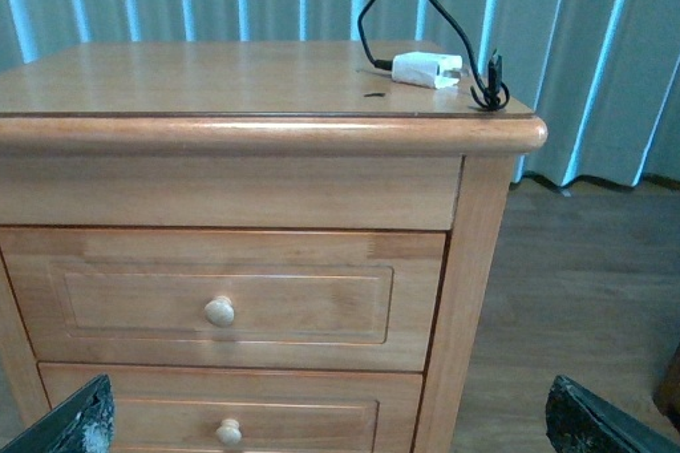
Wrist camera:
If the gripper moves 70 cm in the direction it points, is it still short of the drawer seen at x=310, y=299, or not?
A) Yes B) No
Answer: B) No
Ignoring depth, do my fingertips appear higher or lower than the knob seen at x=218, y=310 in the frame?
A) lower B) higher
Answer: A) lower
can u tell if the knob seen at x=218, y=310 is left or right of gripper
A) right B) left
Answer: B) left
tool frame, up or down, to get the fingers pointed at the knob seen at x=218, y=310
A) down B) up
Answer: A) down
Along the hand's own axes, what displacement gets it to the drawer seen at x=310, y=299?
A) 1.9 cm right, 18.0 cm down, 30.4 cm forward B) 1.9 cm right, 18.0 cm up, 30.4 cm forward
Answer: A) 1.9 cm right, 18.0 cm down, 30.4 cm forward
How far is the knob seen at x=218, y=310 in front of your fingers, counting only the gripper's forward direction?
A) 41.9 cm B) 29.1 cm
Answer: B) 29.1 cm
